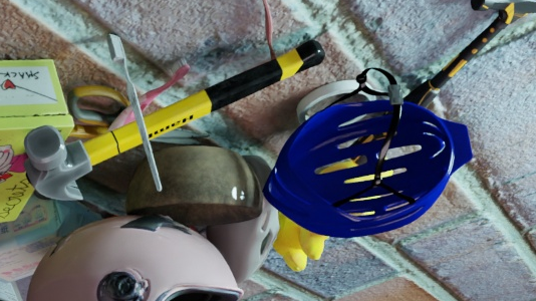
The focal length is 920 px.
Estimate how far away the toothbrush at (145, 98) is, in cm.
96.2
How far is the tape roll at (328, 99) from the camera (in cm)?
108.0
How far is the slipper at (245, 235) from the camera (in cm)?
123.4
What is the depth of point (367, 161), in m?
0.936
